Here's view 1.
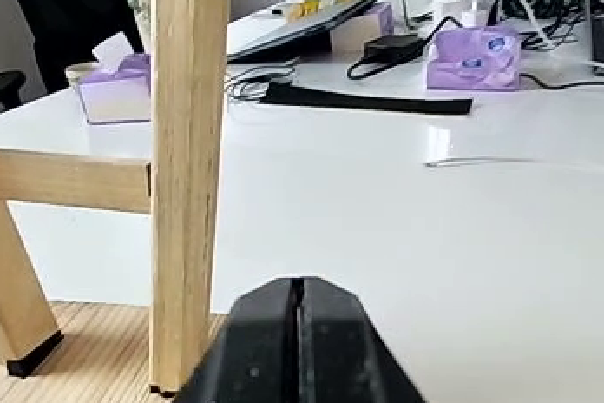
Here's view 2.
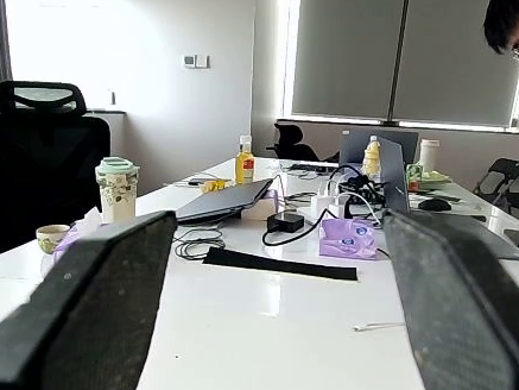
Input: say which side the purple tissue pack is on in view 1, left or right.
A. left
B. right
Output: B. right
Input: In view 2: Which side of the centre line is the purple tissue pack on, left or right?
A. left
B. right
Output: B. right
